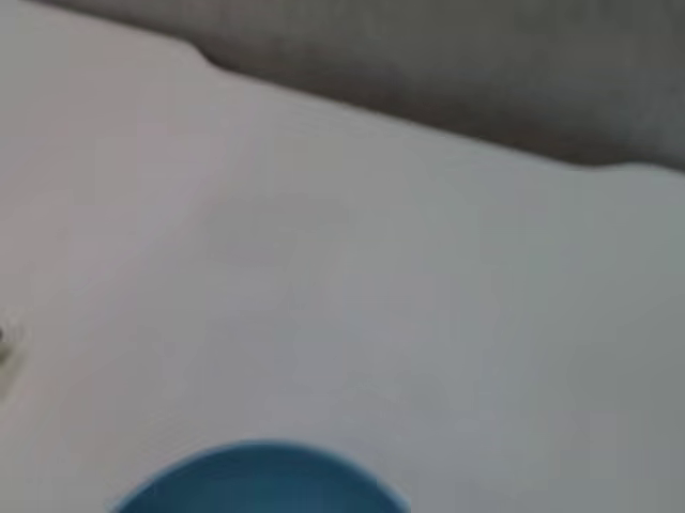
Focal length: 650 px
Of the spot at <198, 295> and the spot at <99, 29>, the camera is farther from the spot at <99, 29>.
Of the spot at <209, 442> and the spot at <549, 70>, the camera is farther from the spot at <549, 70>.
Of the spot at <60, 182> and the spot at <373, 371>, the camera is farther from the spot at <60, 182>.
The camera is separated from the spot at <341, 135> by 20in.
The direct distance between the spot at <209, 442> and the spot at <341, 135> works out to 11in.
